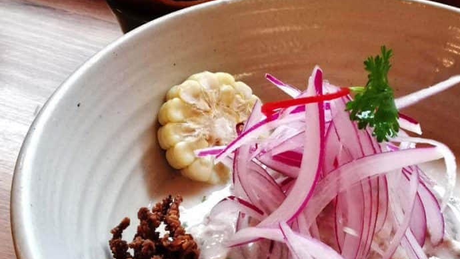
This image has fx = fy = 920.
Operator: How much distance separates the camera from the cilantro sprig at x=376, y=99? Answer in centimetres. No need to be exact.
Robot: 34 cm
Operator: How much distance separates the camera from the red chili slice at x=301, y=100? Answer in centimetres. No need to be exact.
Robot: 35 cm
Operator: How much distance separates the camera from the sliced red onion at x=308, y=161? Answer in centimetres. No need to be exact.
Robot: 35 cm
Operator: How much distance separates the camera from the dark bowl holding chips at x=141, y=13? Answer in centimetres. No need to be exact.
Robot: 45 cm
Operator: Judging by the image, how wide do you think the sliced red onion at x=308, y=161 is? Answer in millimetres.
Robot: 7 mm
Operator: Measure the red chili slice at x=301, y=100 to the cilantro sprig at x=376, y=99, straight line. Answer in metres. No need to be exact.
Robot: 0.03 m
